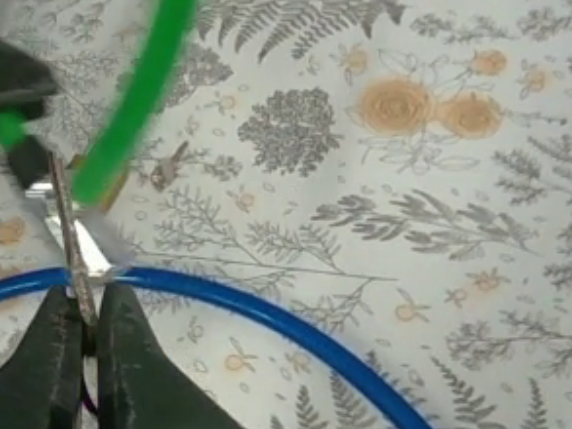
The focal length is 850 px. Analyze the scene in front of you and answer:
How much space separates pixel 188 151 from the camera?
0.510 meters

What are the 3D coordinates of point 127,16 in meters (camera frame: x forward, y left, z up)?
(0.575, 0.109, 0.137)

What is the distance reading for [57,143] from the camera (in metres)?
0.526

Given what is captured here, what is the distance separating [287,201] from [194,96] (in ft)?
0.327

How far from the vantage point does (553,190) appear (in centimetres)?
47.0

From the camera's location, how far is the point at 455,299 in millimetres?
446

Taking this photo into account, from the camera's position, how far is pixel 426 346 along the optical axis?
43.5cm

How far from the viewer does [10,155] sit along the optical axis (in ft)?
0.981

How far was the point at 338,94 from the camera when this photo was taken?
0.518 metres

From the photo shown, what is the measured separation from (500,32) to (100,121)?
243 mm

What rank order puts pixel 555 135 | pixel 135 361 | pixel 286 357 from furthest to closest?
pixel 555 135 → pixel 286 357 → pixel 135 361

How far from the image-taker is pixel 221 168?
501 millimetres

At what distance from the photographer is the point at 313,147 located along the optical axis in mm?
500

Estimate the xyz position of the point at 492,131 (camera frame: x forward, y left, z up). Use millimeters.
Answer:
(492, -108, 45)

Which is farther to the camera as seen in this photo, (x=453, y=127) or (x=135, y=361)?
(x=453, y=127)

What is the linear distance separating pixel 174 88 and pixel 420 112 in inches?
5.88

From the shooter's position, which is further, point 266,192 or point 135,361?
point 266,192

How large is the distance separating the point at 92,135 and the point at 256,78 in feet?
0.356

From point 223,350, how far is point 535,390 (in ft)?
0.479

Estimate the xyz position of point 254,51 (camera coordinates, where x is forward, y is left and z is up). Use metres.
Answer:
(0.543, 0.021, 0.103)

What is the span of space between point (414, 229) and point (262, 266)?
3.19 inches

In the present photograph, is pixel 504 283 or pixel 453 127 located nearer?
pixel 504 283

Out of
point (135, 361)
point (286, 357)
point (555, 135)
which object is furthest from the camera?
point (555, 135)
